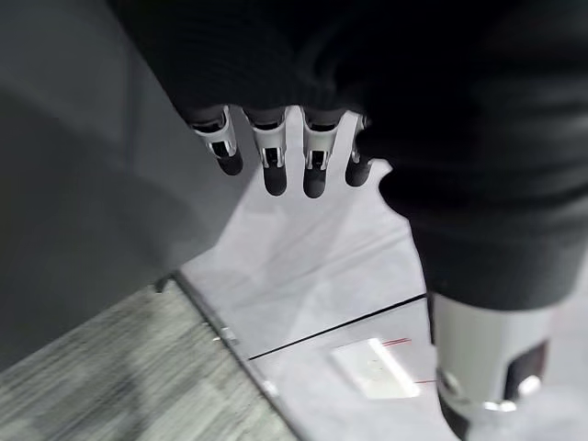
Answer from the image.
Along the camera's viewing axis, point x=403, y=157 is 6.5 cm out.
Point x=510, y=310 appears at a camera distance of 6.6 cm.
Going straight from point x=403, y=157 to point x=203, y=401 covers 69.1 cm.
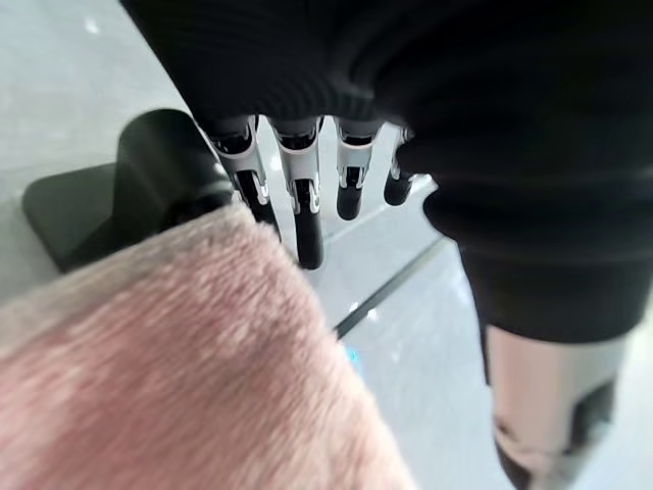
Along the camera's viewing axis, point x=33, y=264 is 12.3 cm out.
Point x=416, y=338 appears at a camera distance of 24.1 cm.
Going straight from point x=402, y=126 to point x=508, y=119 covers 2.1 cm.
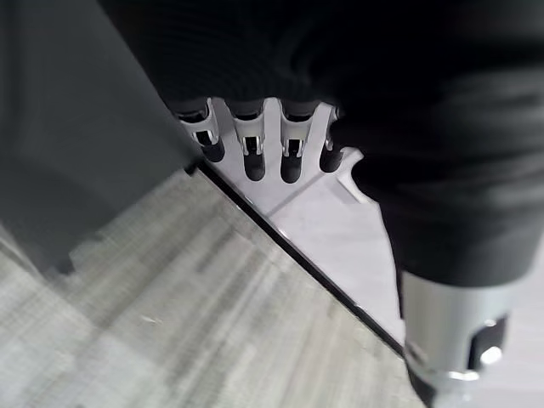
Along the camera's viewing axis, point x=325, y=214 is 70.8 cm out.
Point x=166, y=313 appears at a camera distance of 61.1 cm.
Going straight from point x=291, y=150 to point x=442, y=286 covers 12.8 cm.
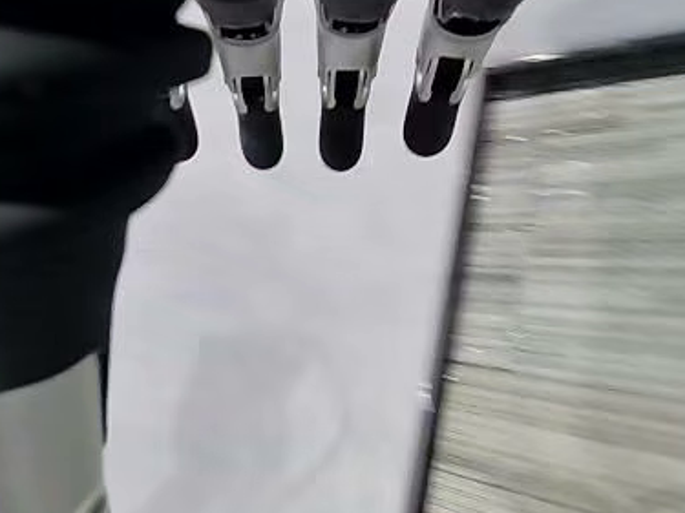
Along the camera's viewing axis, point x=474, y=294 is 77.1 cm out.
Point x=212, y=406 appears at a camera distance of 39.8 cm.
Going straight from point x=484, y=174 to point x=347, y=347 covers 35.7 cm.
